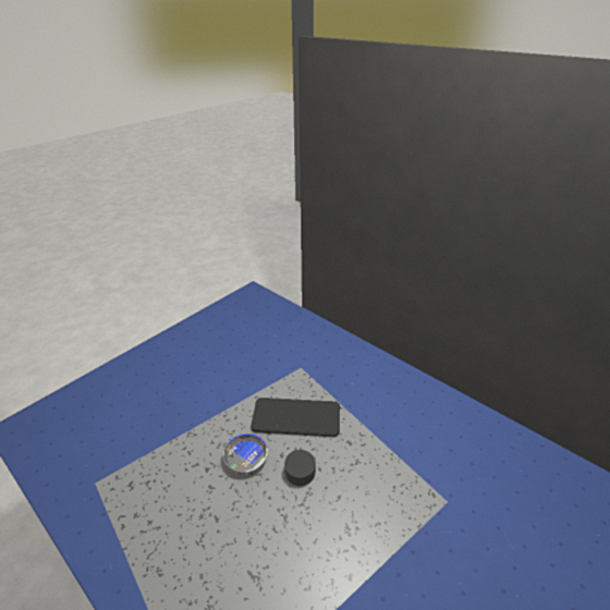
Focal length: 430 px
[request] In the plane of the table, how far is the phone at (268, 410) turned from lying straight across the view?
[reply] 4°.
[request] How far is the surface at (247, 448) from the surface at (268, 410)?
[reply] 80 millimeters.
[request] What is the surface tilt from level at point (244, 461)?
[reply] 0°.
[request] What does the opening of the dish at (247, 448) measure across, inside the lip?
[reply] 66 millimeters.
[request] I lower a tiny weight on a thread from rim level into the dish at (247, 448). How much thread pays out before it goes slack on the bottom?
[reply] 13 millimeters.
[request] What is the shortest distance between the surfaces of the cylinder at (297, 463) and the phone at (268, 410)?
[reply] 42 millimeters.
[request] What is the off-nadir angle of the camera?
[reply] 53°.
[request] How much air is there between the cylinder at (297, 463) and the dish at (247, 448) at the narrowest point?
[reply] 31 millimeters.
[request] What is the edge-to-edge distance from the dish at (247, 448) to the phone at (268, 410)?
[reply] 16 millimeters.
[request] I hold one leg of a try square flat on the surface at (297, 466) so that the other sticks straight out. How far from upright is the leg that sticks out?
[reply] 0°.
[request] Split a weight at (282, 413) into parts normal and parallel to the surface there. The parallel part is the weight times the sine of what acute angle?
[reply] 0°.
